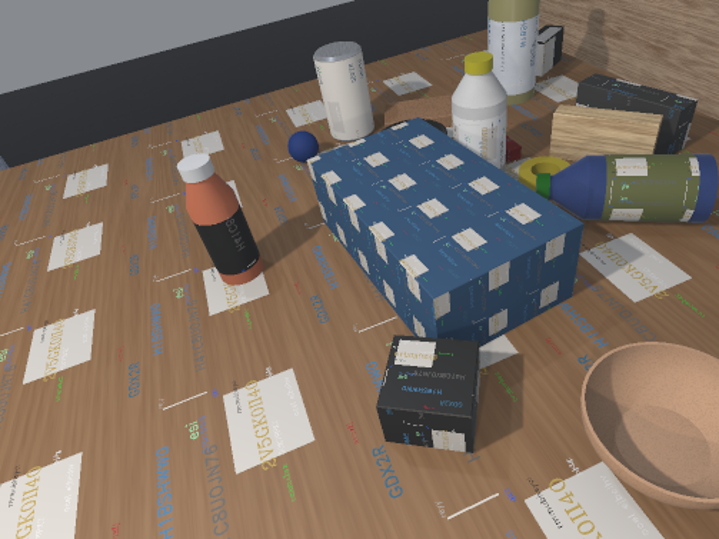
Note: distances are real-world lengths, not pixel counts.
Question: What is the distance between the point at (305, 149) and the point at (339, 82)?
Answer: About 3.9 inches

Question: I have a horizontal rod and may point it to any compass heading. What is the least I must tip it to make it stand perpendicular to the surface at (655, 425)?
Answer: About 90 deg

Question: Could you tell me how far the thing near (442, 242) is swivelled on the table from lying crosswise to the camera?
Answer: About 64 deg

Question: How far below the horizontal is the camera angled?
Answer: About 41 deg

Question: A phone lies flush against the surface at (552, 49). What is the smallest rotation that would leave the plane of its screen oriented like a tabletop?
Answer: About 90 deg

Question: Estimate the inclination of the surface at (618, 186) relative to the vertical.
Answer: About 37 deg

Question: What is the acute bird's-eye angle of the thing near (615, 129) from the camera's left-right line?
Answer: About 33 deg

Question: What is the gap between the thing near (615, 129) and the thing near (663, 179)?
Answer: About 1.9 inches

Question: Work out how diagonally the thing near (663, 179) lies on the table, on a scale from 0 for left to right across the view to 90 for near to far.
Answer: About 15 deg

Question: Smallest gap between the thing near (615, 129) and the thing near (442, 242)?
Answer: About 5.7 inches

